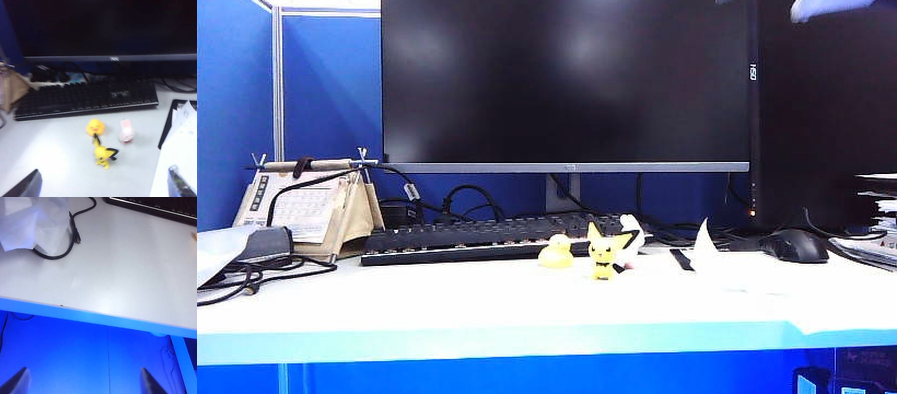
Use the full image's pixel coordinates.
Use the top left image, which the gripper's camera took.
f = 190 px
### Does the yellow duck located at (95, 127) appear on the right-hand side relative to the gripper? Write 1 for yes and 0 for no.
0

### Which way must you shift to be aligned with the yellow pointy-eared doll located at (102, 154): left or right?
Left

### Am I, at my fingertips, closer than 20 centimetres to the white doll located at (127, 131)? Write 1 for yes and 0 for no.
0

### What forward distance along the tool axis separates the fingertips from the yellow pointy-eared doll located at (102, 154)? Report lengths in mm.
Approximately 192 millimetres

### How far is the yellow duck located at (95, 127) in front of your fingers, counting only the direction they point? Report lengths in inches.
Approximately 11.3 inches

